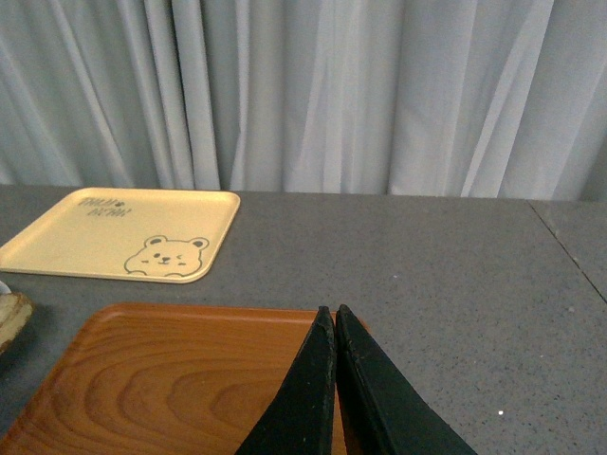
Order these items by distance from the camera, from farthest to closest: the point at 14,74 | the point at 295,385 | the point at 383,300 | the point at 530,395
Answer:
the point at 14,74 → the point at 383,300 → the point at 530,395 → the point at 295,385

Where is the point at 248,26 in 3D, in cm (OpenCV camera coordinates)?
(-7.7, -28.6, 52.1)

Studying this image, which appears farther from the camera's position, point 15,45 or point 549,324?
point 15,45

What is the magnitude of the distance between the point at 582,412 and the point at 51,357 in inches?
19.85

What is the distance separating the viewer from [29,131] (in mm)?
645

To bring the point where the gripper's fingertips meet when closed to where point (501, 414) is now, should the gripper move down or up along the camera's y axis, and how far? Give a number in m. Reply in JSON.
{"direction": "down", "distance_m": 0.137}

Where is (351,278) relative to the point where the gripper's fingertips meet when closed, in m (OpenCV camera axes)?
(0.053, 0.036, 0.380)

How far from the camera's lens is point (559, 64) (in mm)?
512

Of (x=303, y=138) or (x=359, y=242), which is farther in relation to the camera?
(x=303, y=138)

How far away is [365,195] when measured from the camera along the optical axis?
2.201 feet

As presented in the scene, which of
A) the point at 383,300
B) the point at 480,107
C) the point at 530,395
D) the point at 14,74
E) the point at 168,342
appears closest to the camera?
the point at 530,395

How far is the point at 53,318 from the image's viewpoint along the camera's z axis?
1.401 feet

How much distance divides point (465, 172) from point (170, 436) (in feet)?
1.808

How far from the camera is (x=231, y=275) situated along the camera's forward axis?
0.489m

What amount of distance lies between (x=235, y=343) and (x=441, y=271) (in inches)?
10.86

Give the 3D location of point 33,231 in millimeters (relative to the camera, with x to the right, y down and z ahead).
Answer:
(-413, 0, 572)

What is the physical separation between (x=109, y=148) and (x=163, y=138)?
0.102m

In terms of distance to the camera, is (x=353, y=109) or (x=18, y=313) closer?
(x=18, y=313)

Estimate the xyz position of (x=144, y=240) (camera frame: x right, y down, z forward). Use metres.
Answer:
(-0.235, 0.012, 0.556)

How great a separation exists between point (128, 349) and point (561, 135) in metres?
0.648

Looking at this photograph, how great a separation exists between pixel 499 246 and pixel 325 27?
388mm

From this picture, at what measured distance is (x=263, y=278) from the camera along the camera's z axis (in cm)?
48.2

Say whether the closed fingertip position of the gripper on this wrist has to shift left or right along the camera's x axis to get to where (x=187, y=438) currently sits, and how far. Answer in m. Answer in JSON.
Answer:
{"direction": "left", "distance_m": 0.104}

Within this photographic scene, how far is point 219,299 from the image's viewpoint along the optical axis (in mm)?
452

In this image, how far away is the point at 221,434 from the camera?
0.312 m

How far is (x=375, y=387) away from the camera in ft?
0.226

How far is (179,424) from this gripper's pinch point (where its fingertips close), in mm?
285
